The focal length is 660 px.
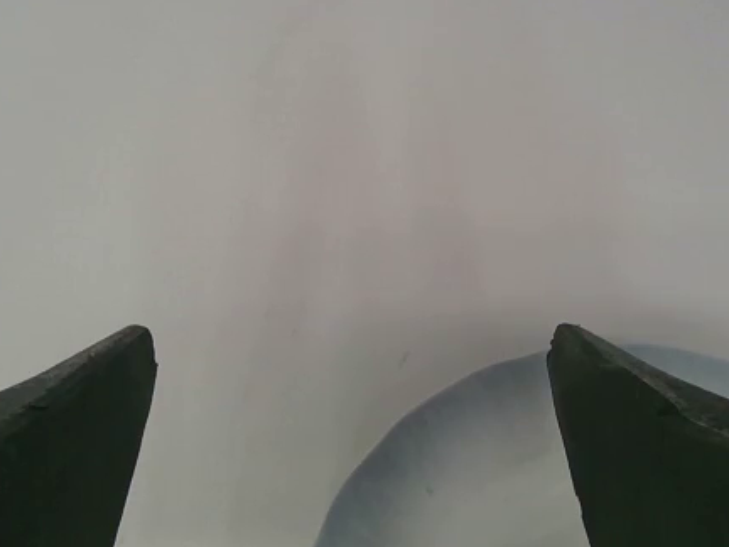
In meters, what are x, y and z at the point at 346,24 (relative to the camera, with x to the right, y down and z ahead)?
(-0.011, -0.147, 0.386)

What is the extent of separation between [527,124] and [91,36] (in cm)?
25.8

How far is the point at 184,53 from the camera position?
374 millimetres

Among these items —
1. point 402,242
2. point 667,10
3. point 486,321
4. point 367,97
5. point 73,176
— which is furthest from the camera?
point 667,10

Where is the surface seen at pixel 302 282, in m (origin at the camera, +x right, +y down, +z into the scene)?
(-0.027, 0.004, 0.284)

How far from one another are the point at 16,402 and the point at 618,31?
37.8 cm

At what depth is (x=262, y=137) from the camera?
0.334m

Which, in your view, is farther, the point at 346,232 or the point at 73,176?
the point at 73,176

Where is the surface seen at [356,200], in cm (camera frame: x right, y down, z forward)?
(-0.4, -3.4, 30.9)

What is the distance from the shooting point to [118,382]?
0.125 meters

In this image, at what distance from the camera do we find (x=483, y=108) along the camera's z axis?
342 mm

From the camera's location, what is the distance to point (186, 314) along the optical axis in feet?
0.907

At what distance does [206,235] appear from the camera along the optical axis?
300 millimetres

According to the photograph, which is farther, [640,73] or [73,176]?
[640,73]

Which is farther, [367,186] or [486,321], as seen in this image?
[367,186]

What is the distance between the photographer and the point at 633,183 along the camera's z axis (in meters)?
0.311

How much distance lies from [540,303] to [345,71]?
0.566 feet

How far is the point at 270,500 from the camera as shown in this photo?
0.766 ft

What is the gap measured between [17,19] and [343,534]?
1.217ft

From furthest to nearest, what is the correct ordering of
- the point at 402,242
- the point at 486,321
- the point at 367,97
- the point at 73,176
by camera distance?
the point at 367,97
the point at 73,176
the point at 402,242
the point at 486,321

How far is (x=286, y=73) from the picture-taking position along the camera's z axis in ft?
1.186

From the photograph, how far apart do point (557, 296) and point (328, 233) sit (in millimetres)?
103

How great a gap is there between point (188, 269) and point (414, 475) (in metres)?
0.141
